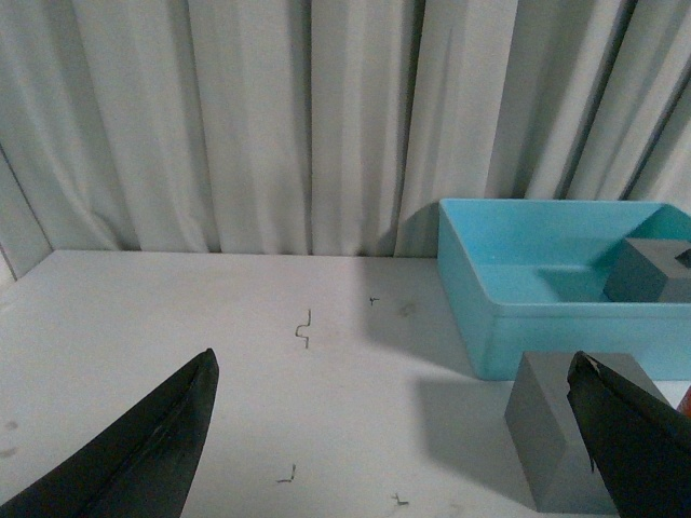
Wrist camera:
Question: So how far away from us is the spot at (266, 301) in this picture? Use centimetres. Number only.
Answer: 54.7

Question: So how far away from us is the spot at (303, 28) in this picture? Use centimetres. Number only.
Answer: 46.6

Question: So how far away from us is the spot at (491, 503) in this picture? Use centimetres. Number only.
Answer: 32.8

Question: So how far away from us is the spot at (45, 395) in this picture? Use centimetres. Number only.
Answer: 41.4

